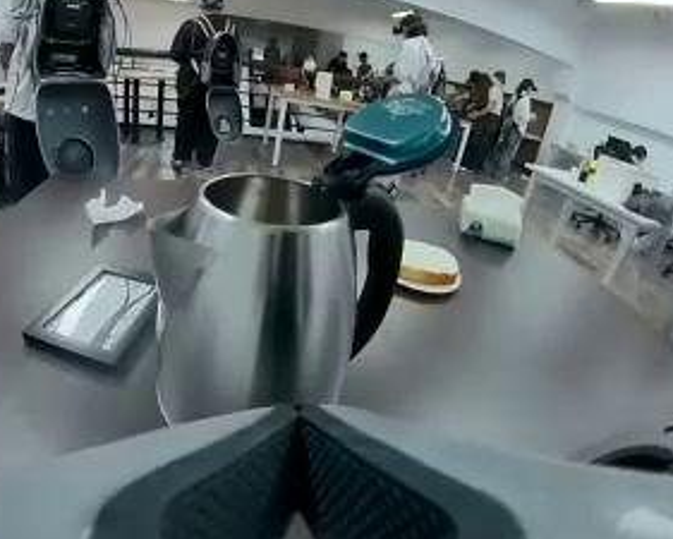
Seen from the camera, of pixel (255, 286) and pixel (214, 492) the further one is pixel (255, 286).
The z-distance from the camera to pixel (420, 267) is 60.3 cm.
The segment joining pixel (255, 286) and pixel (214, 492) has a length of 14.1 cm.
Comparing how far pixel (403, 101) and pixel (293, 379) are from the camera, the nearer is pixel (293, 379).
